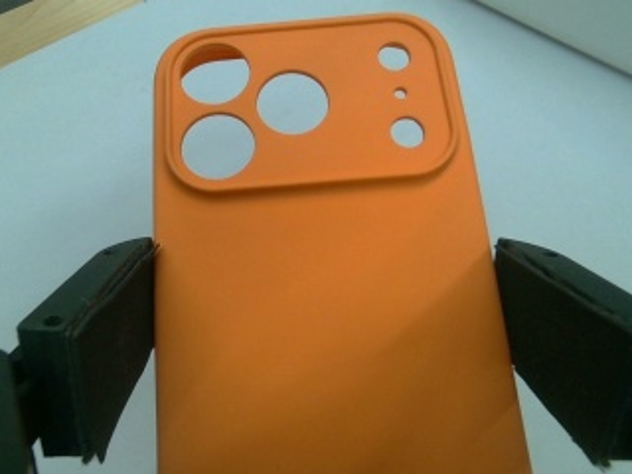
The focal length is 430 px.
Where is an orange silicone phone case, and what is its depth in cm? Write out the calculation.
Position in the image: (336, 370)
Endpoints: (161, 250), (489, 242)
Span in the image = √((489 - 161)² + (250 - 242)²) = 328 px
Actual span ≈ 6.7 cm
Depth = focal length · actual span / span in the image = 430 · 6.7 / 328 = 8.8 cm
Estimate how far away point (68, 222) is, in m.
0.22
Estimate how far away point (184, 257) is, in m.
0.09
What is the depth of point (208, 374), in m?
0.08
